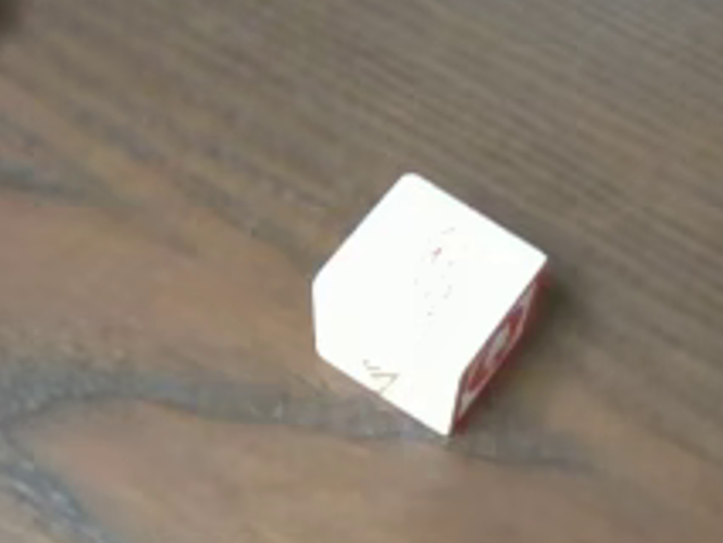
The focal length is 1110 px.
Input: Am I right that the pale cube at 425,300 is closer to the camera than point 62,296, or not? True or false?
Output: true
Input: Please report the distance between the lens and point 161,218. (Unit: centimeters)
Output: 23.1 cm
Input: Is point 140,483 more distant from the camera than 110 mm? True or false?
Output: true
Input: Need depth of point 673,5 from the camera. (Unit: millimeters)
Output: 264 mm
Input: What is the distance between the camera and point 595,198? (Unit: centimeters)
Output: 23.5 cm
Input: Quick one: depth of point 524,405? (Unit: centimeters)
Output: 21.1 cm
